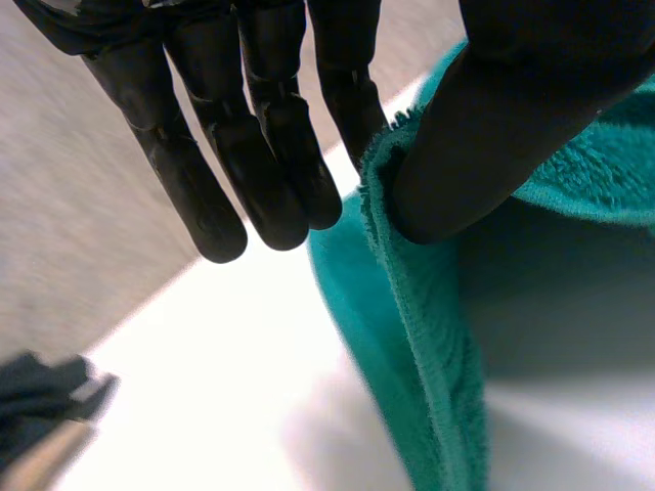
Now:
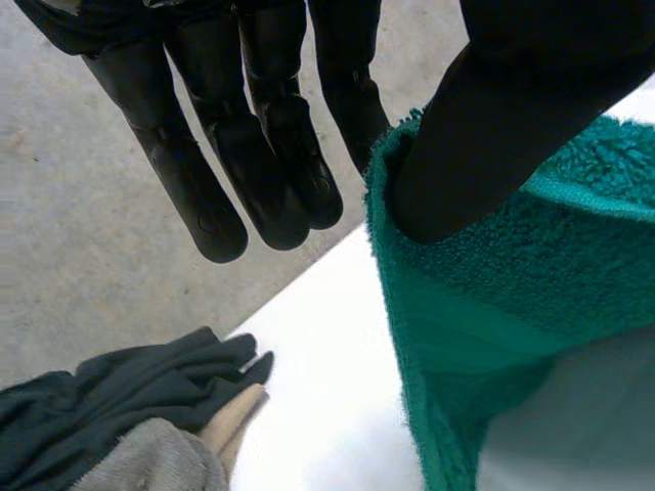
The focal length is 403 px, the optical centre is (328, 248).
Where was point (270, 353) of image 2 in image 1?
[115, 378]
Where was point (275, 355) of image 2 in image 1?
[120, 381]
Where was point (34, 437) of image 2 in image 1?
out of view
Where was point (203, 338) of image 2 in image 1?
[19, 365]
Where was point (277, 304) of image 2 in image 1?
[144, 315]
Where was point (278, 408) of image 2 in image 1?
[98, 451]
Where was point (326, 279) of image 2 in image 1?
[196, 286]
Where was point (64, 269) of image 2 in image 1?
out of view
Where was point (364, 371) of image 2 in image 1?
[196, 400]
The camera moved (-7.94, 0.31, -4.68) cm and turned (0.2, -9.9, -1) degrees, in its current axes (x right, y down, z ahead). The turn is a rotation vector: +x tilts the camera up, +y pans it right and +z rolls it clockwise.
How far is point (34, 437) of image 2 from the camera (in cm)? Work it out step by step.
Match in image 1: out of view, so can't triangulate
Estimated depth ≈ 32.4 cm
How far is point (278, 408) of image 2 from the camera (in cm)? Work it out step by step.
Match in image 1: (98, 451)
Lens distortion: small
With the camera's turn undone = (98, 451) rotated by (-0.2, 9.9, 1) degrees = (179, 434)
Disparity in x = 179 - 278 = -99 px
Pixels from centre = 179 - 328 = -149 px
Depth = (focal length × move right - pixels from centre × move ahead) / disparity = (403 × (-7.94) - (-149) × (-4.68)) / (-99) = (-3199.82 - 697.32) / (-99) = -3897.14 / (-99) = 39.4 cm
